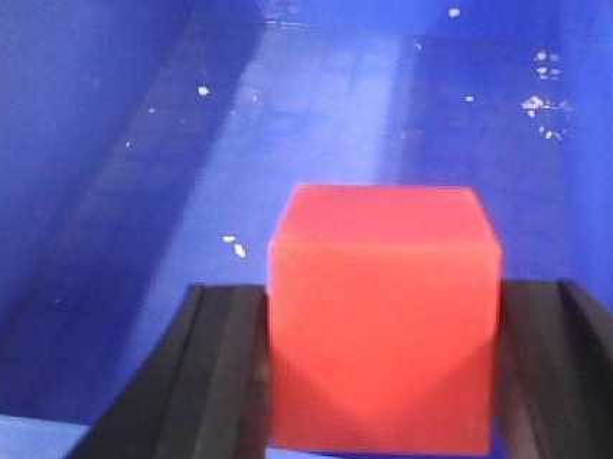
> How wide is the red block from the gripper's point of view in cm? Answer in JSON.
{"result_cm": 3.3}
